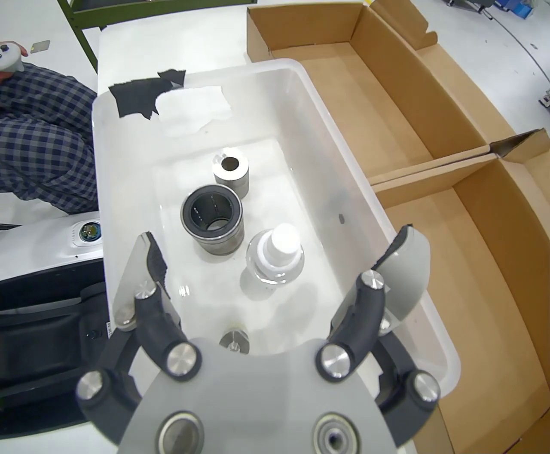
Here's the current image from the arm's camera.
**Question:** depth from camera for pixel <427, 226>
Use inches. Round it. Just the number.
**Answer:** 10

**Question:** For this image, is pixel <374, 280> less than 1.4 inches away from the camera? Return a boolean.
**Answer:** false

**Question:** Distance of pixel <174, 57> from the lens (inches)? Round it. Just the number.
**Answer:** 13

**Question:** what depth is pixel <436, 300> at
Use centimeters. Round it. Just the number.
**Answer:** 22

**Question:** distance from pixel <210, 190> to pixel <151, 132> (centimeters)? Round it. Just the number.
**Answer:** 11

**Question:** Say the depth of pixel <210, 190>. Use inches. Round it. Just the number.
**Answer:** 7

